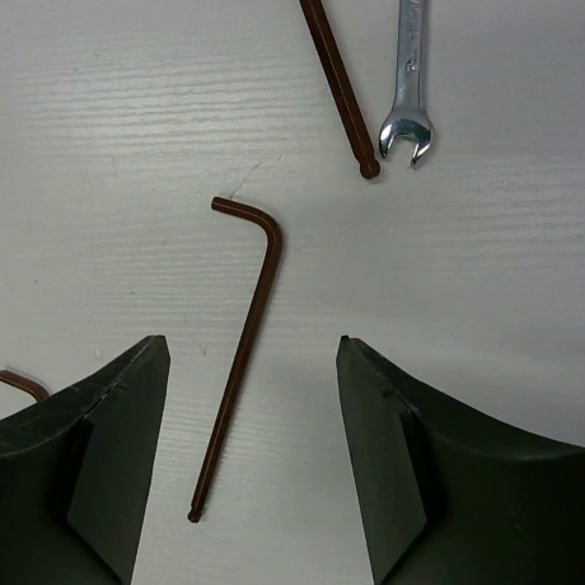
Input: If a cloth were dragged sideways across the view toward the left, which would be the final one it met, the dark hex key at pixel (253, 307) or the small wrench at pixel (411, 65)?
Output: The dark hex key
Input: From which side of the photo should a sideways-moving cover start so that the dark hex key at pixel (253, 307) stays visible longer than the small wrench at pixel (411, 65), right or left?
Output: Right
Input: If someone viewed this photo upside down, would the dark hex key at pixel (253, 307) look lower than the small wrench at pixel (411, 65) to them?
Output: No
